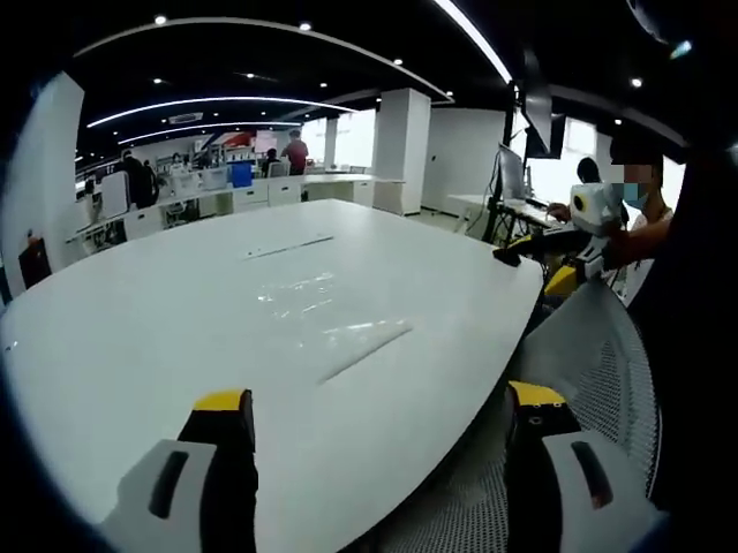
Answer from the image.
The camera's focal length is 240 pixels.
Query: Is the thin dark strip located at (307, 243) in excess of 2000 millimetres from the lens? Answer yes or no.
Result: No
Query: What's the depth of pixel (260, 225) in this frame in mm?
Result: 837
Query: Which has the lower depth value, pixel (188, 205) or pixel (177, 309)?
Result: pixel (177, 309)
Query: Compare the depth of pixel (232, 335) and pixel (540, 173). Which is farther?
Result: pixel (540, 173)
